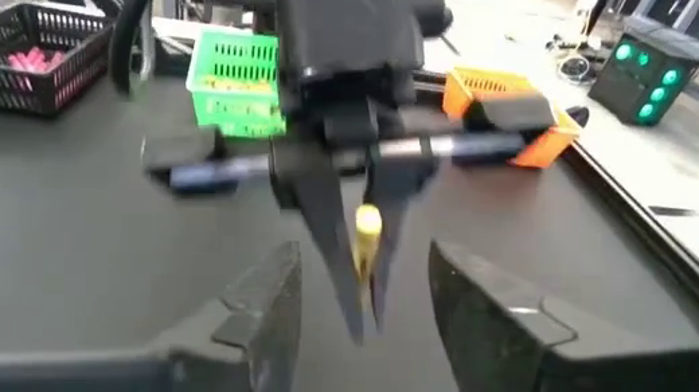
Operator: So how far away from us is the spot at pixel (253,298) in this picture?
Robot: Close to 3.0 inches.
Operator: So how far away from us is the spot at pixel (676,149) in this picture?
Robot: Close to 105.4 inches.
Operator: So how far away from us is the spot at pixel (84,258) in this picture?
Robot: Close to 11.1 inches.
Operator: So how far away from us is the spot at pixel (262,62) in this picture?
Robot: Close to 20.3 inches.
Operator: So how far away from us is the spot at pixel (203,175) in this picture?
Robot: Close to 7.6 inches.
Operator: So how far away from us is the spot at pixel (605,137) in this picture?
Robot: Close to 103.1 inches.
